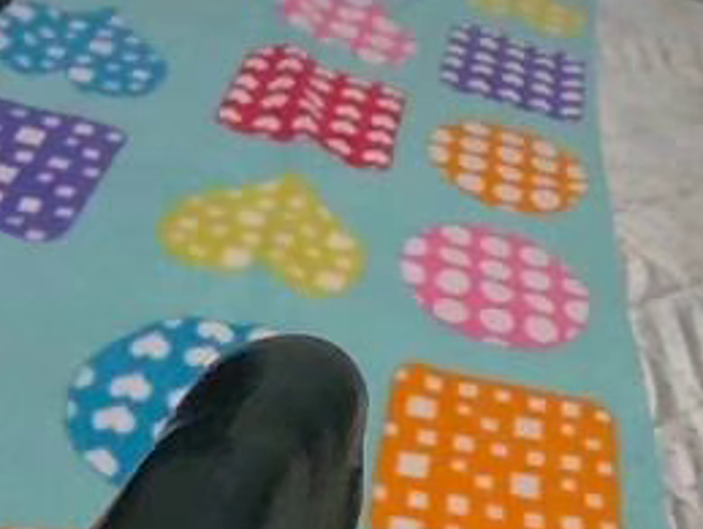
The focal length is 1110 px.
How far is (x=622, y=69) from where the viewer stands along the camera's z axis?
1070mm

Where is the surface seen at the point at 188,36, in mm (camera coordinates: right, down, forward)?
(-119, -173, 895)

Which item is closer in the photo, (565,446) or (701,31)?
(565,446)

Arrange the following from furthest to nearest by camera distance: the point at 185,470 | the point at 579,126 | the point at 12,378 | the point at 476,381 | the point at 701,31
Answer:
the point at 701,31 > the point at 579,126 > the point at 476,381 > the point at 12,378 > the point at 185,470

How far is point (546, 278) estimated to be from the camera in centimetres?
74.8

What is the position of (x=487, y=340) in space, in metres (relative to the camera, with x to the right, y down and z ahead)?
(0.084, 0.047, 0.677)

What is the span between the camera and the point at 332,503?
0.305ft

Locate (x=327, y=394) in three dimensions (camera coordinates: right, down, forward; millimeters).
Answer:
(-2, 11, 94)

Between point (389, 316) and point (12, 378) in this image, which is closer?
point (12, 378)

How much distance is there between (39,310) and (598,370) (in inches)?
12.67

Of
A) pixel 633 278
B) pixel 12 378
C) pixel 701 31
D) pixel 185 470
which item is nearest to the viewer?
pixel 185 470

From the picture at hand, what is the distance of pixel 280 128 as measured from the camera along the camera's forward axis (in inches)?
32.39

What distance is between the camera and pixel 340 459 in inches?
3.71

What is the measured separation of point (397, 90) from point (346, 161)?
0.131 metres

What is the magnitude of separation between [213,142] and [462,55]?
11.81 inches

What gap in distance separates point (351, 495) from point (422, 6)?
0.986 meters

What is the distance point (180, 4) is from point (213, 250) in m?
0.312

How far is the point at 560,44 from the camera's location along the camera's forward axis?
107.1cm

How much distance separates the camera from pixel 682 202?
88.2cm

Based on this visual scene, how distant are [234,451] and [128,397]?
1.680ft

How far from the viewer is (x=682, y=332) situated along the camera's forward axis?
731mm

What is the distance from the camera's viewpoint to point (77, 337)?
60.6cm

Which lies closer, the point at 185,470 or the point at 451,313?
the point at 185,470
